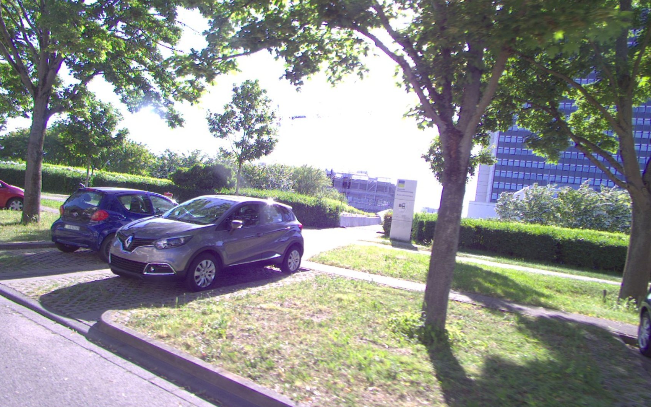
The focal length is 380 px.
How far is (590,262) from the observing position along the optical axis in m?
18.1

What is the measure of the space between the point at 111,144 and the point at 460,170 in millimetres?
23233

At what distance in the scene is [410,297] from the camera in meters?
6.90

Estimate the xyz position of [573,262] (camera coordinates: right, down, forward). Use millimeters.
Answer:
(11856, 2737, 18298)

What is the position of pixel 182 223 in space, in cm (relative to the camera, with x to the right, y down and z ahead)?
(-239, 32, 623)

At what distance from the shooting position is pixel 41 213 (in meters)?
13.4

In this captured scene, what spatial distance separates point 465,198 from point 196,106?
4.25m

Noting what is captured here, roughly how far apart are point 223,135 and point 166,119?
6.77 meters

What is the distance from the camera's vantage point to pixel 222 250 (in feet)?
20.8

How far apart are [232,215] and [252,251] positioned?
761 mm

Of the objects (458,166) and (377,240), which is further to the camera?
(377,240)

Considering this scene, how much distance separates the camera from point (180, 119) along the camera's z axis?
11.8m

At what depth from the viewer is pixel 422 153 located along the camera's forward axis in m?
15.5

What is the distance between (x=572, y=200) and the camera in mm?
33594

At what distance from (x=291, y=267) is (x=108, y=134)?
20.7 meters

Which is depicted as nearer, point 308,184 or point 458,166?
point 458,166

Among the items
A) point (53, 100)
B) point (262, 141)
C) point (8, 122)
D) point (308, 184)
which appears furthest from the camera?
point (308, 184)

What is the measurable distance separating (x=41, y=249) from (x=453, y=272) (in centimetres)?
850

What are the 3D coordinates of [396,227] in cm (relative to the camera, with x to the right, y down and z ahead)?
(388, 126, 2082)

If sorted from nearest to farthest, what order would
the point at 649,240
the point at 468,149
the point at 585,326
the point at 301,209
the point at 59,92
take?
the point at 468,149, the point at 585,326, the point at 649,240, the point at 59,92, the point at 301,209

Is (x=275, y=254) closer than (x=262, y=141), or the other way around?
(x=275, y=254)

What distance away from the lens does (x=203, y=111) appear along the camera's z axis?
6007mm

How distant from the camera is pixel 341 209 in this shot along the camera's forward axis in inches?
1247
